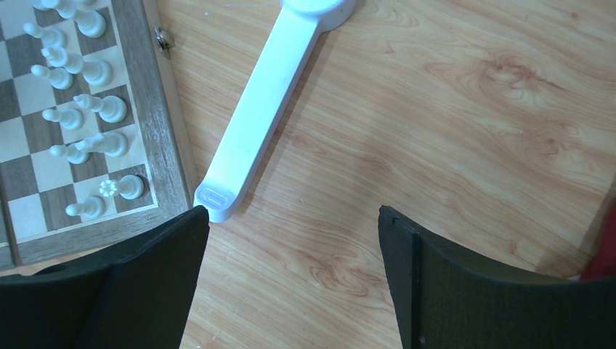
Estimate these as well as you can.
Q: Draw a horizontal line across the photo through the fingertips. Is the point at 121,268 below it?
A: Yes.
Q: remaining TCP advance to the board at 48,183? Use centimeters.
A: About 6.5 cm.
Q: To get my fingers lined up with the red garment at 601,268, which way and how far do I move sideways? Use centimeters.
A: Right: 19.9 cm.
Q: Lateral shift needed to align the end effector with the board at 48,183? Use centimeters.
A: Left: 19.2 cm.
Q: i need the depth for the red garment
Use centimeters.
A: About 20.2 cm.
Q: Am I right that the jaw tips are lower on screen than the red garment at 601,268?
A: No.
